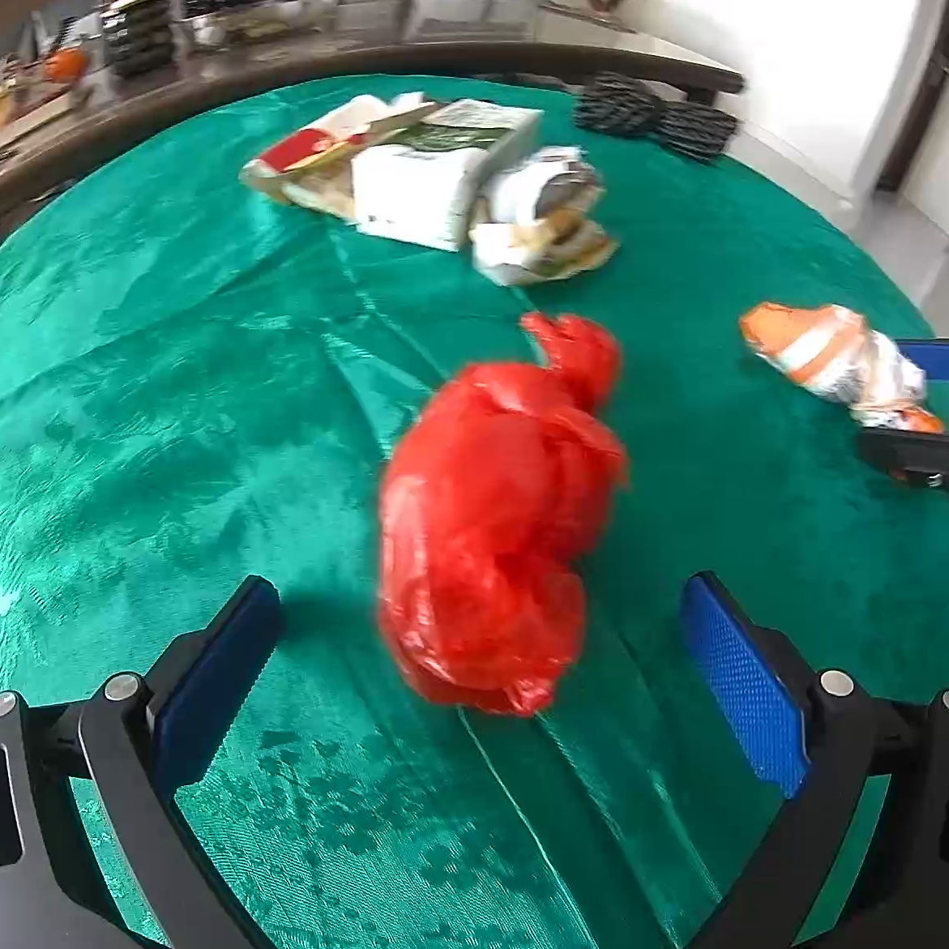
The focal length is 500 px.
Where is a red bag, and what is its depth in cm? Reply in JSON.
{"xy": [498, 487], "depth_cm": 9.2}
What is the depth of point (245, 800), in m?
0.084
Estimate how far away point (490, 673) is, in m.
0.084
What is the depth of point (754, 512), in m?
0.139
